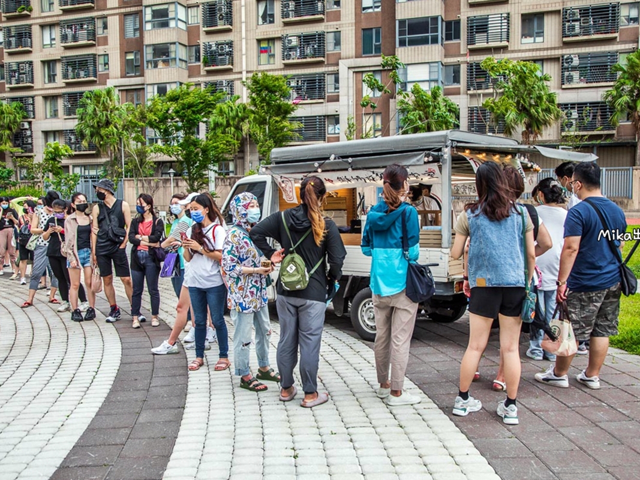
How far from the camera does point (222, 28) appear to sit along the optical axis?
1731 inches

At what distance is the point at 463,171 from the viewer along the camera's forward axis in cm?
973

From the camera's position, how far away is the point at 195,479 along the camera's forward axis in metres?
4.01

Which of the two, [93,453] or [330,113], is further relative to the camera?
[330,113]

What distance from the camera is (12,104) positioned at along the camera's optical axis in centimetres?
5059

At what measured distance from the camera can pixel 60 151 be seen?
4474 cm

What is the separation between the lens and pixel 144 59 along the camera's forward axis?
46.8 m

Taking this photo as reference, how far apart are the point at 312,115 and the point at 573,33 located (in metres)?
16.6

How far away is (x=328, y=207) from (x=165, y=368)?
5373mm

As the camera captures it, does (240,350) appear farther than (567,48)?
No

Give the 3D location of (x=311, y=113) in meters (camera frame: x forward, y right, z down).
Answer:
(41.93, -0.56, -8.45)

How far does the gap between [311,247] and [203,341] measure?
205 centimetres

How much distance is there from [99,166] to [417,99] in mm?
27539

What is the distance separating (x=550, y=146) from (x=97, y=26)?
34.6 metres

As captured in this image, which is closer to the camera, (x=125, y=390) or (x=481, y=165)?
(x=481, y=165)

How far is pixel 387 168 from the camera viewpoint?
5259 millimetres

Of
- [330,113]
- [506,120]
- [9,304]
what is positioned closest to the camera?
[9,304]

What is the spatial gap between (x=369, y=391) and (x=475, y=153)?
12.1 feet

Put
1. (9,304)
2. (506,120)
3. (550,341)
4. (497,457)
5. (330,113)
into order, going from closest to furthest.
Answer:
(497,457), (550,341), (9,304), (506,120), (330,113)

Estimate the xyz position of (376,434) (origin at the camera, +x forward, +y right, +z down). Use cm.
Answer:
(474, 42, 147)

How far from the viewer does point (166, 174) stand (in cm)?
4821

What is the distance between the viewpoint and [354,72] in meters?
40.8

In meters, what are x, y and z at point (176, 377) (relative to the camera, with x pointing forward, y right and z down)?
(6.44, -1.47, 1.41)
